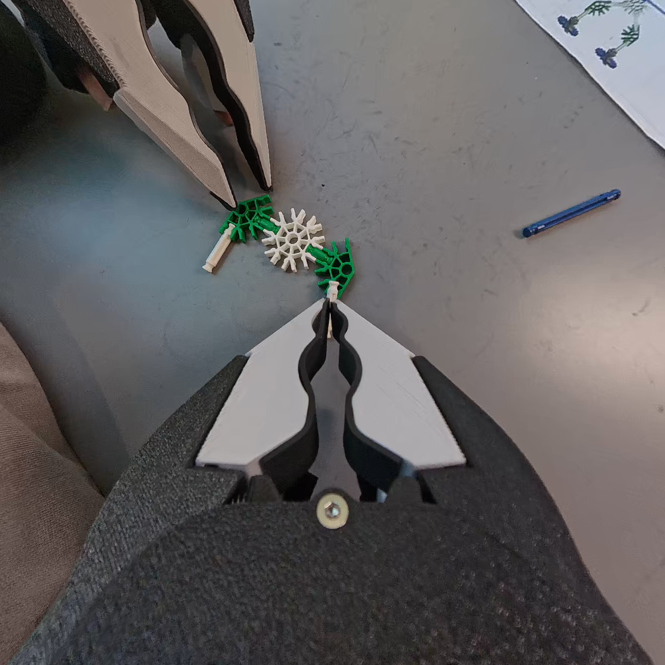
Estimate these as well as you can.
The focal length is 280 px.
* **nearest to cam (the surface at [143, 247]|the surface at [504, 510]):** surface at [504, 510]
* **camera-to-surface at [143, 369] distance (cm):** 17.4
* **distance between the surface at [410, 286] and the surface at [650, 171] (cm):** 15.4
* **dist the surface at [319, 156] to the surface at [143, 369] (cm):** 17.4
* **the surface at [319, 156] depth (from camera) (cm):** 17.8
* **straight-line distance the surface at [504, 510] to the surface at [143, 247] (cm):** 22.0
